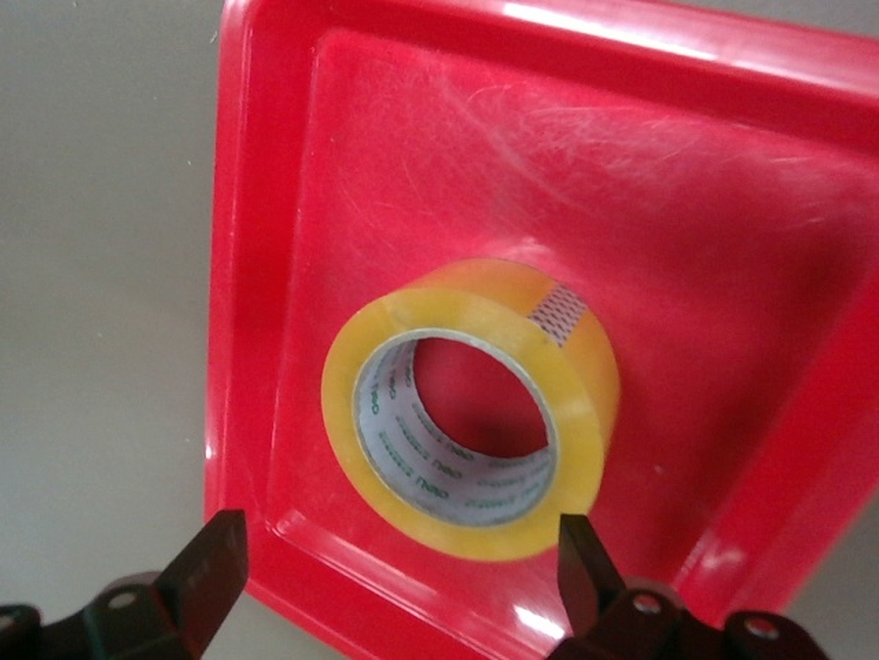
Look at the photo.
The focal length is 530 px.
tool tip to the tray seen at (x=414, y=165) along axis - 6.9 cm
